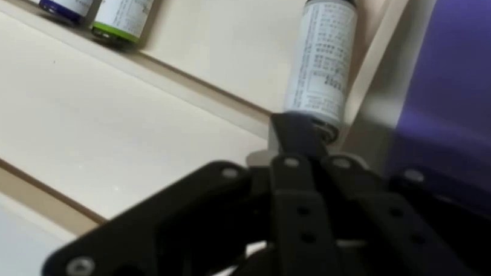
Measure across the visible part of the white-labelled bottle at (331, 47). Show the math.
Physical size ~ 2.3 cm
Opposite edges: (298, 41), (352, 52)
Size in the image = sqrt((352 - 298)**2 + (52 - 41)**2) = 55 px
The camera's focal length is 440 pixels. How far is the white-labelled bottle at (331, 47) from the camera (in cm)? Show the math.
Depth = focal length * physical size / size in the image = 440 * 2.3 / 55 = 18.4 cm
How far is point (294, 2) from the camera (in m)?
0.219
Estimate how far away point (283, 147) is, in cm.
13.9
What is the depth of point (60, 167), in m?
0.241
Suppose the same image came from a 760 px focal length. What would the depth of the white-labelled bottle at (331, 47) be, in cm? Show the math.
Depth = focal length * physical size / size in the image = 760 * 2.3 / 55 = 31.8 cm
